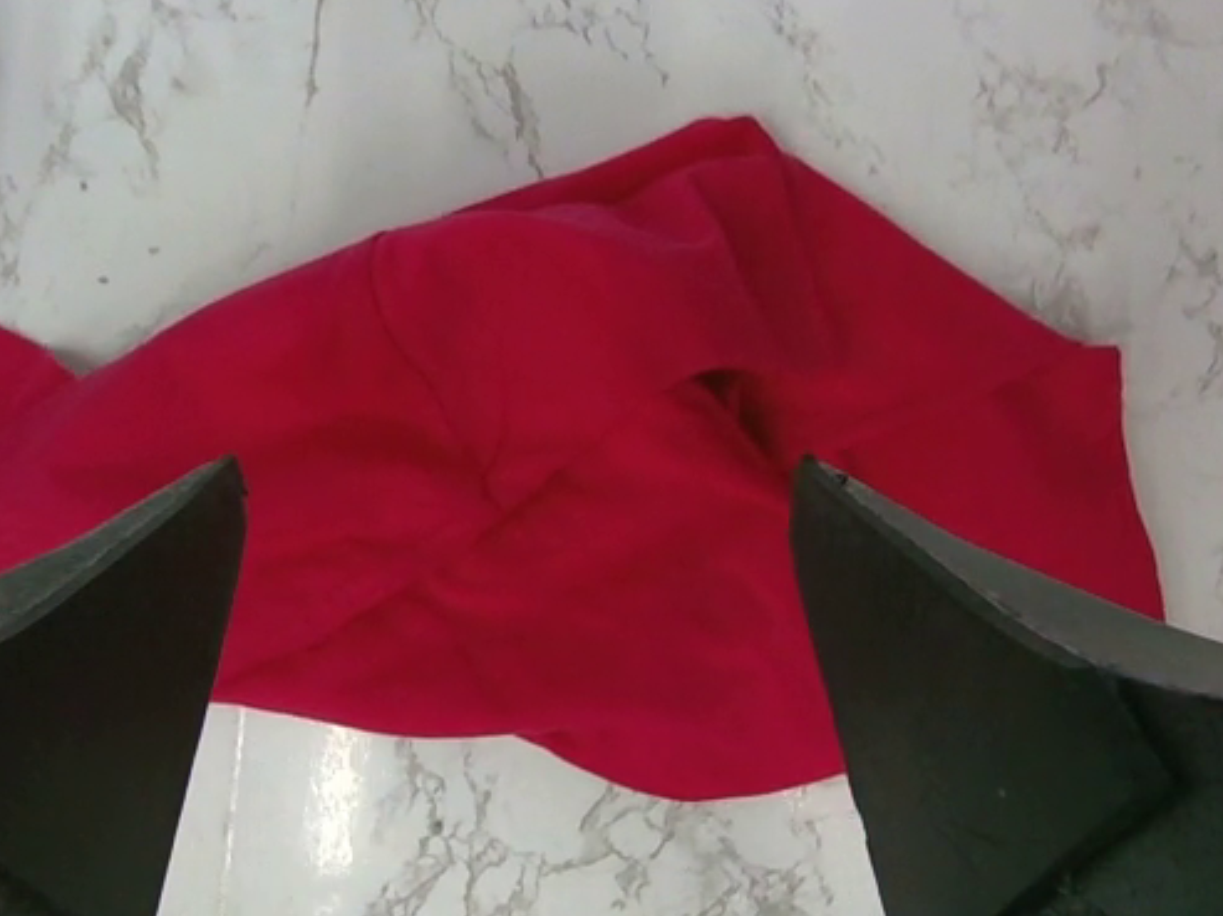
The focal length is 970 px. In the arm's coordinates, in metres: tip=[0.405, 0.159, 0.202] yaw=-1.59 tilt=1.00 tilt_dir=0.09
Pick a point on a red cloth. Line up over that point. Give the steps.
Red cloth: at (517, 423)
Spot straight below the gripper: (605, 483)
Offset right in the picture ~ -0.026 m
Offset up in the picture ~ 0.018 m
Picture right, in the arm's axes = (cos(yaw), sin(yaw)) = (cos(-1.59), sin(-1.59)) = (-0.019, -1.000)
Picture up, in the arm's axes = (-sin(yaw), cos(yaw)) = (1.000, -0.019)
Move = offset right * picture right + offset up * picture up = -0.026 * (-0.019, -1.000) + 0.018 * (1.000, -0.019) = (0.018, 0.026) m
Target = tip + move = (0.405, 0.159) + (0.018, 0.026) = (0.423, 0.185) m
Distance to move = sqrt(0.018**2 + 0.026**2) = 0.032 m
Already lined up (within 0.02 m)? 0.032 >= 0.02, so no
